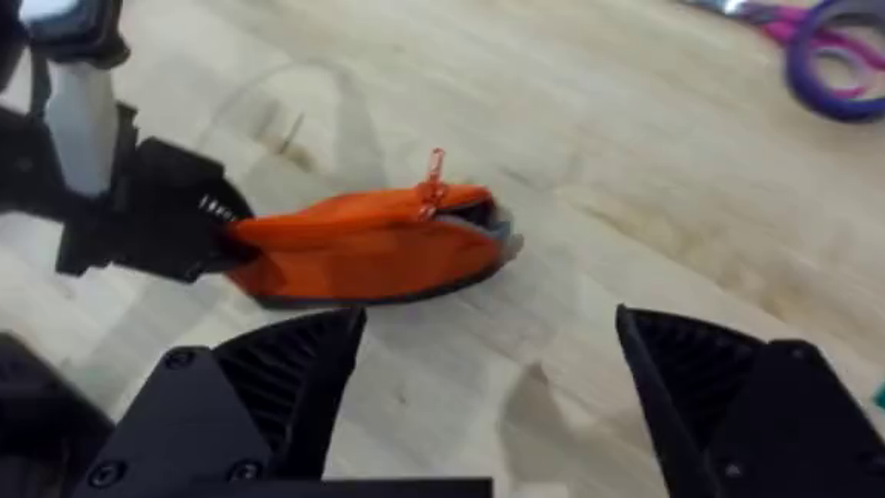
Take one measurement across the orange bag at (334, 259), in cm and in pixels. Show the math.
True span ≈ 21.6 cm
Opposite edges: (246, 291), (494, 202)
Apparent span = √((494 − 246)² + (291 − 202)²) = 263 px
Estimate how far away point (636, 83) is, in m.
0.482
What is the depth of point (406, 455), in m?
0.452
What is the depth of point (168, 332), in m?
0.518
